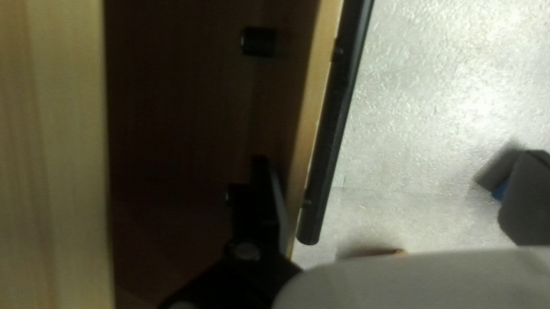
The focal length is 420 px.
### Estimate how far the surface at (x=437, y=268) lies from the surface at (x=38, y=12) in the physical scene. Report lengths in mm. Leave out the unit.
101

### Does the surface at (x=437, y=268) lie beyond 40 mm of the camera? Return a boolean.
true

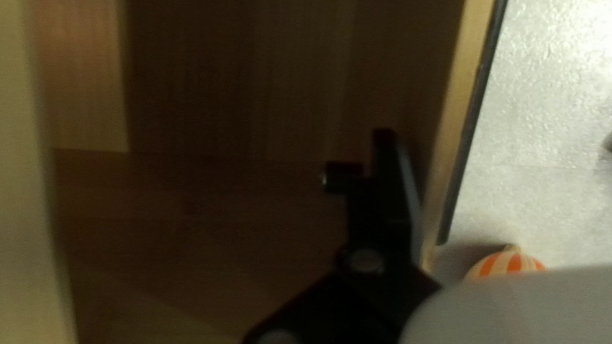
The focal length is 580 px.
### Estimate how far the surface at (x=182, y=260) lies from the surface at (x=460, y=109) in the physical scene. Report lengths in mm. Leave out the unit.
124

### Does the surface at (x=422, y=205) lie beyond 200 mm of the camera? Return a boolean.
false

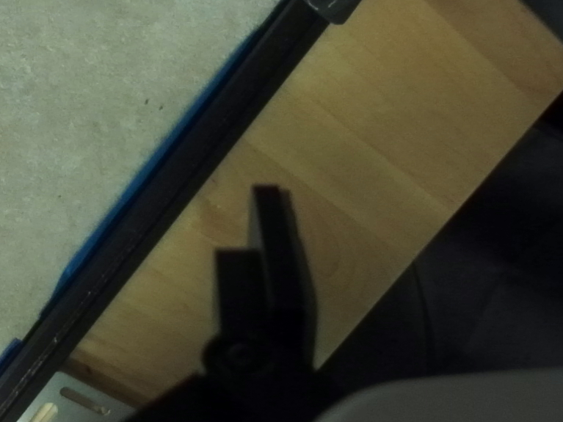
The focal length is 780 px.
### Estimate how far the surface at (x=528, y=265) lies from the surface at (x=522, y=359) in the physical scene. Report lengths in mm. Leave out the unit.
200

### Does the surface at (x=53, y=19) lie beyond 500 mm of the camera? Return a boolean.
false

